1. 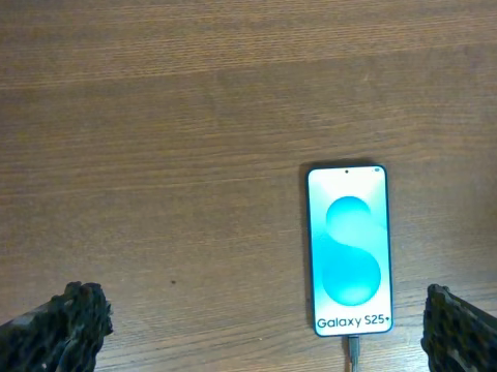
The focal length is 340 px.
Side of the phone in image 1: right.
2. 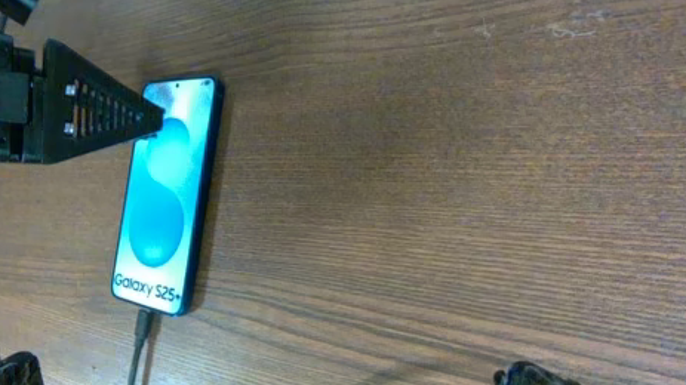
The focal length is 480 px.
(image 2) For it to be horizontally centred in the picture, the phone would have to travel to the right.
